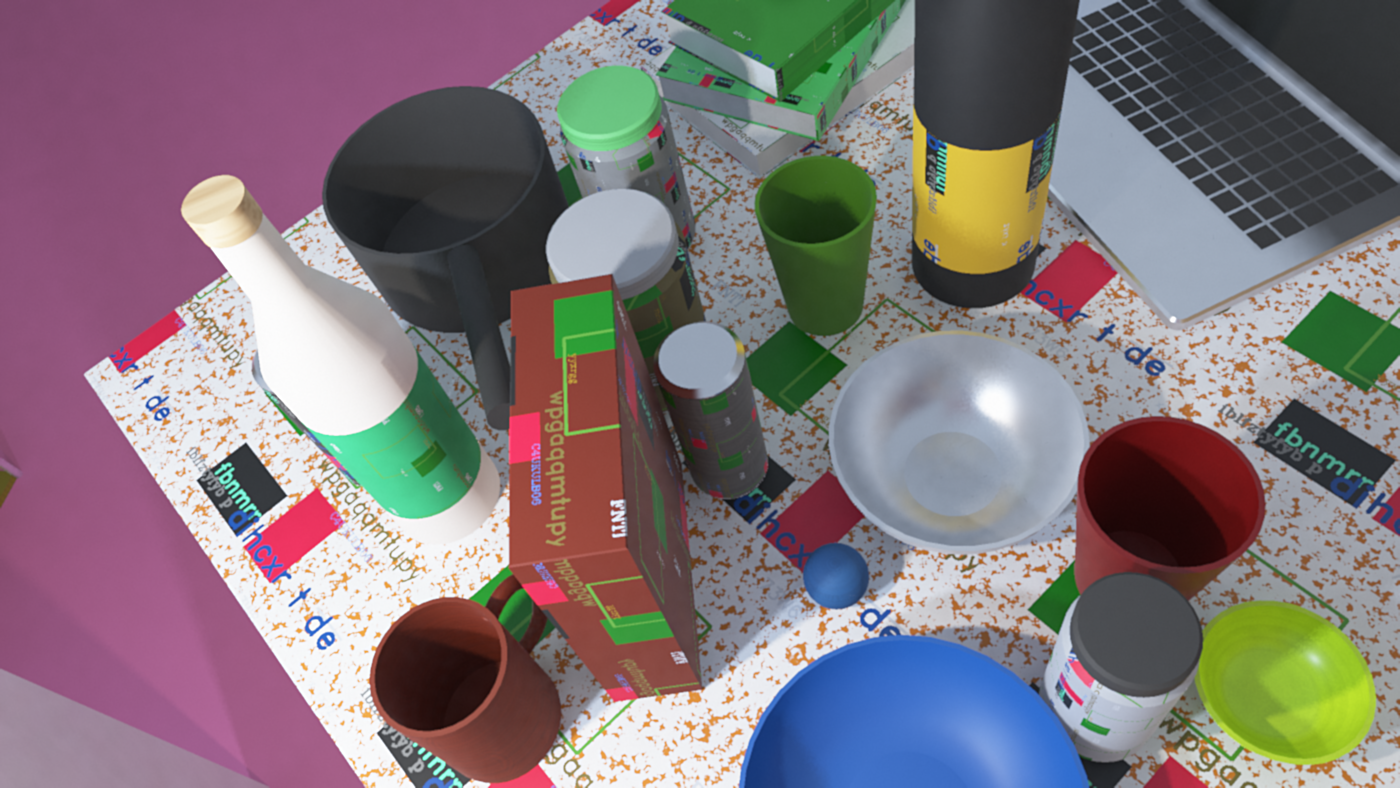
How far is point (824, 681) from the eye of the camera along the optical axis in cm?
59.3

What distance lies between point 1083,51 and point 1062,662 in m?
0.54

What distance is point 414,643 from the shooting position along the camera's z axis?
0.59m

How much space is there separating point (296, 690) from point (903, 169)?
1.13 meters

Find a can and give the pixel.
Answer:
(712, 408)

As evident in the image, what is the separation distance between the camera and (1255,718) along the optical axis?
574 millimetres

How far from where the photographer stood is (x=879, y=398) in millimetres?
690

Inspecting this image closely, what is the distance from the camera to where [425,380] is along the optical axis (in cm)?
61.7

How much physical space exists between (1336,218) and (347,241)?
68.7cm

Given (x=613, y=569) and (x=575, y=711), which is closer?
(x=613, y=569)

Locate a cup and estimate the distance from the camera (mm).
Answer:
[815, 217], 736 mm

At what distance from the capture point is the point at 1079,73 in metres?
0.84

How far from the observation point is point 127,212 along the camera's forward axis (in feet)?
6.76

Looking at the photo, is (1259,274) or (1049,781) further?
(1259,274)

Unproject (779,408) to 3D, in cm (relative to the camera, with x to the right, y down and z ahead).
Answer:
(5.5, 1.0, 73.1)

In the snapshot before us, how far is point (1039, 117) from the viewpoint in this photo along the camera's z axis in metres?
0.61

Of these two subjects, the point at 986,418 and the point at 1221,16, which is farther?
the point at 1221,16

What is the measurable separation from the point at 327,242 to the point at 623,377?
0.47 metres

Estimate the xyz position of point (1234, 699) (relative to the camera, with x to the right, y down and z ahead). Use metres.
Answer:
(0.293, 0.168, 0.580)
